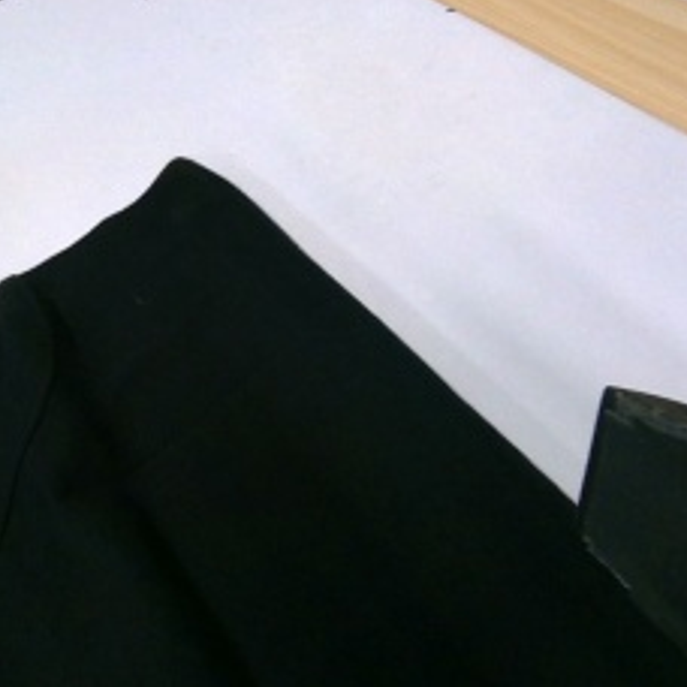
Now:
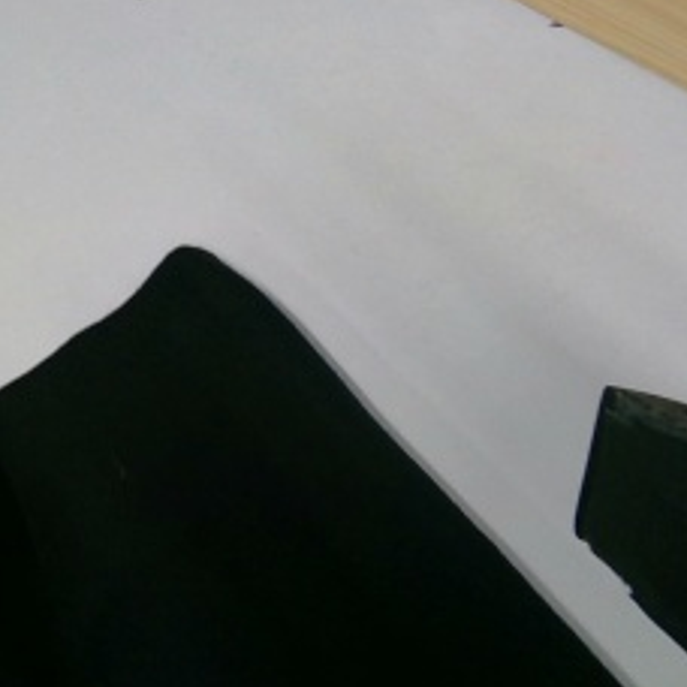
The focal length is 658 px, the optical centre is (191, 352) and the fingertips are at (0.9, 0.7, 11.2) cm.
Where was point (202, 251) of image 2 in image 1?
[194, 161]
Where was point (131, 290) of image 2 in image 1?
[141, 190]
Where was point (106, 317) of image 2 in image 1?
[123, 210]
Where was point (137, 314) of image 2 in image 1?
[146, 208]
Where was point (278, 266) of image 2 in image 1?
[249, 172]
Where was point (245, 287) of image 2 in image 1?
[227, 187]
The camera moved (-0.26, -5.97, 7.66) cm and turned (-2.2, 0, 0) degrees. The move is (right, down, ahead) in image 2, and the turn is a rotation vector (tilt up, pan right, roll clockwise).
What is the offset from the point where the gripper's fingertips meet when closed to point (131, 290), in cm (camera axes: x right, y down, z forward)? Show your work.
In image 1: (141, 190)
Lens distortion: small
With the camera's turn undone = (141, 190) rotated by (2.2, 0, 0) degrees = (140, 163)
Disparity in y = 163 − 290 = -127 px
Pixels from centre = 163 − 352 = -189 px
Depth = (focal length × move down − pixels from centre × move ahead) ÷ disparity = (658 × (-5.97) − (-189) × 7.66) ÷ (-127) = (-3928.26 − (-1447.74)) ÷ (-127) = -2480.52 ÷ (-127) = 19.5 cm
Right of the camera = (x − centre x) × depth ÷ focal length = (131 − 191) × 19.5 ÷ 658 = -1.8 cm
Down from the camera = (y − centre y) × depth ÷ focal length = (290 − 352) × 19.5 ÷ 658 = -1.8 cm
Offset = (right, down, depth) − fingertips = (-1.8, -1.8, 19.5) − (0.9, 0.7, 11.2) = (-2.7, -2.5, 8.3) cm
Would the fingertips close on that exact spot? no
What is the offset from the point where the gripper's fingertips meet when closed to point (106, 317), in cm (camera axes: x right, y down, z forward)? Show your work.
In image 1: (123, 210)
Lens distortion: small
With the camera's turn undone = (123, 210) rotated by (2.2, 0, 0) degrees = (122, 183)
Disparity in y = 183 − 317 = -134 px
Pixels from centre = 183 − 352 = -169 px
Depth = (focal length × move down − pixels from centre × move ahead) ÷ disparity = (658 × (-5.97) − (-169) × 7.66) ÷ (-134) = (-3928.26 − (-1294.54)) ÷ (-134) = -2633.72 ÷ (-134) = 19.7 cm
Right of the camera = (x − centre x) × depth ÷ focal length = (106 − 191) × 19.7 ÷ 658 = -2.5 cm
Down from the camera = (y − centre y) × depth ÷ focal length = (317 − 352) × 19.7 ÷ 658 = -1.0 cm
Offset = (right, down, depth) − fingertips = (-2.5, -1.0, 19.7) − (0.9, 0.7, 11.2) = (-3.4, -1.7, 8.5) cm
Would the fingertips close on that exact spot? no
